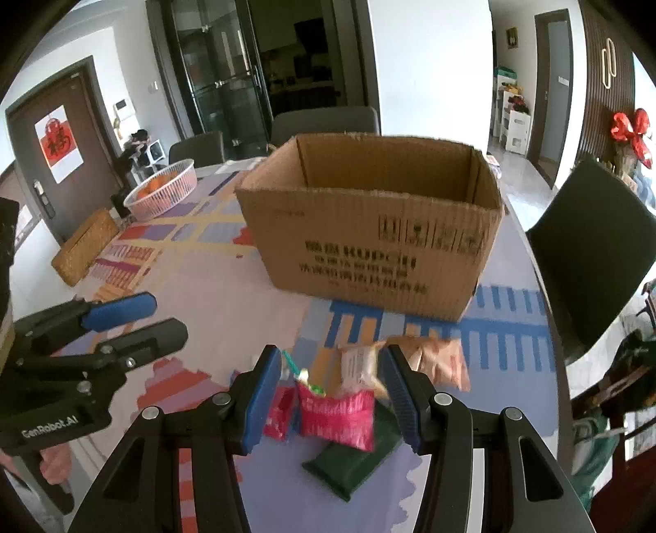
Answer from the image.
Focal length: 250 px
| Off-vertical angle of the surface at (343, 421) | 53° |
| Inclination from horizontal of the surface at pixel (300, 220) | 88° |
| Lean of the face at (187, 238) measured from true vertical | 90° |
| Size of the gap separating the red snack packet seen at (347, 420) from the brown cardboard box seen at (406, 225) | 102 mm |
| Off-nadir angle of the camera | 45° |
